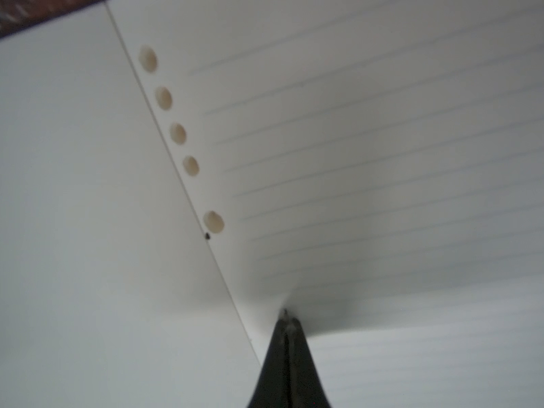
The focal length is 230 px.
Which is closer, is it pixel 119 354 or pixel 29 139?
pixel 29 139

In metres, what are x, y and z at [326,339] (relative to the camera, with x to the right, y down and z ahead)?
(0.023, 0.054, 0.097)

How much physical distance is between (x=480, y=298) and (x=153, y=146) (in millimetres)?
123

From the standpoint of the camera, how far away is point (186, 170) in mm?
78

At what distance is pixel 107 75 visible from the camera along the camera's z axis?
7.1 cm

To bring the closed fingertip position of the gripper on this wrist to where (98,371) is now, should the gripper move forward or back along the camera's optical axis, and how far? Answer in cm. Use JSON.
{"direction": "forward", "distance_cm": 2.9}

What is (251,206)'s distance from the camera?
80mm

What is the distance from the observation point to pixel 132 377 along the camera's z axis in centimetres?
12.3

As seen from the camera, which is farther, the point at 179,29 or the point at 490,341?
the point at 490,341

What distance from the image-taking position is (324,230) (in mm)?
79

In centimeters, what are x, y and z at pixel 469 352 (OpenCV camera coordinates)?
(7.9, 5.6, 8.7)

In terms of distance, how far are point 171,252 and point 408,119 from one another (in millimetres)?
92

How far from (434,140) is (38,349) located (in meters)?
0.19

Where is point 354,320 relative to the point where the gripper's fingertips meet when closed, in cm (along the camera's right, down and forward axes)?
(2.7, -0.5, -0.4)

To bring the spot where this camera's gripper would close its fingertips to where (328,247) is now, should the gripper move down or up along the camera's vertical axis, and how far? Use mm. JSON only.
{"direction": "up", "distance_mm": 35}

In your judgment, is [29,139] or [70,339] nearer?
[29,139]

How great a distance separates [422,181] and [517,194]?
0.091ft

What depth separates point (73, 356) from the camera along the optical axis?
12.2 cm

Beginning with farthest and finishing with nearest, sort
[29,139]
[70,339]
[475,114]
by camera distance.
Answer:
[70,339]
[29,139]
[475,114]

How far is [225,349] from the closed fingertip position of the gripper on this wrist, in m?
0.03

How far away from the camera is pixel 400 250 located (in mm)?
77

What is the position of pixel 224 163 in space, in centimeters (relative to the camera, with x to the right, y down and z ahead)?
(-1.5, -1.2, 7.5)

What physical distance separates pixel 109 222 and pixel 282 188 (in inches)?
2.63

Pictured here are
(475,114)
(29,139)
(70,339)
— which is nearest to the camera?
(475,114)

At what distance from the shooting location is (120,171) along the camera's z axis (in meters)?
0.08

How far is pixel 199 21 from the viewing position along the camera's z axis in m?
0.06
